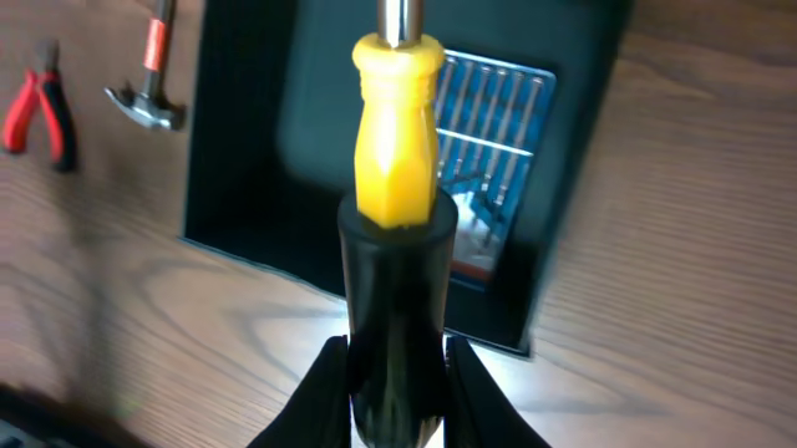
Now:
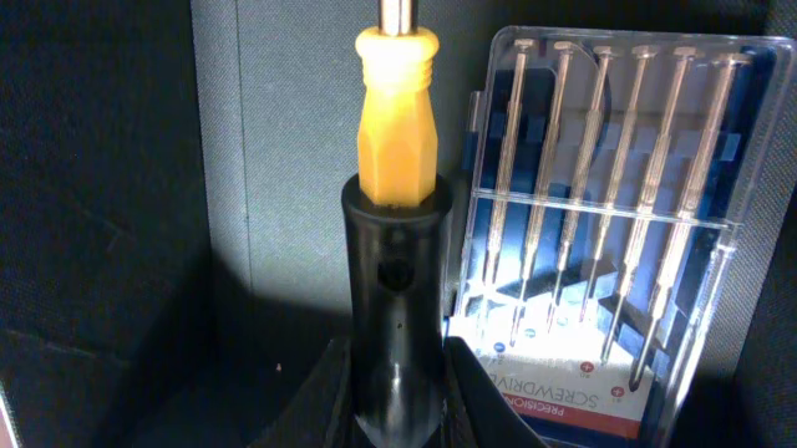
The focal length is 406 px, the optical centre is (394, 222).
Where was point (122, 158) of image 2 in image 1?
[250, 82]
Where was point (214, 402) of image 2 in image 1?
[259, 229]
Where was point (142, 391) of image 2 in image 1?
[227, 206]
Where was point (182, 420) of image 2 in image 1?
[243, 229]
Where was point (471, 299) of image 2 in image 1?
hidden
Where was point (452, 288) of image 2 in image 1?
hidden
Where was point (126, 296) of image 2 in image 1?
[234, 151]
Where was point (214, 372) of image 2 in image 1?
[259, 222]
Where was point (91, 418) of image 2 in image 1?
[208, 202]
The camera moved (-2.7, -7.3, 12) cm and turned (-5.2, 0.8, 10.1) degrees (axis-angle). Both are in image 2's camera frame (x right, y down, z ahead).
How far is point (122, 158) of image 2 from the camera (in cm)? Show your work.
Same point in image 1: (250, 82)
Lens distortion: small
Corrected for the turn = (250, 82) rotated by (5.2, -0.8, -10.1) degrees = (212, 68)
Parallax in x = 212 − 122 = 90 px
Pixels from centre = 212 − 394 = -182 px
Depth = (focal length × move right − pixels from centre × move ahead) ÷ parallax = (406 × (-2.7) − (-182) × 12) ÷ 90 = (-1096.2 − (-2184)) ÷ 90 = 1087.8 ÷ 90 = 12.1 cm
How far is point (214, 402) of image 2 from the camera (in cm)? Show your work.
Same point in image 1: (259, 229)
Lens distortion: small
Corrected for the turn = (259, 229) rotated by (5.2, -0.8, -10.1) degrees = (253, 216)
Parallax in y = 216 − 402 = -186 px
Pixels from centre = 216 − 222 = -6 px
Depth = (focal length × move down − pixels from centre × move ahead) ÷ parallax = (406 × (-7.3) − (-6) × 12) ÷ (-186) = (-2963.8 − (-72)) ÷ (-186) = -2891.8 ÷ (-186) = 15.5 cm
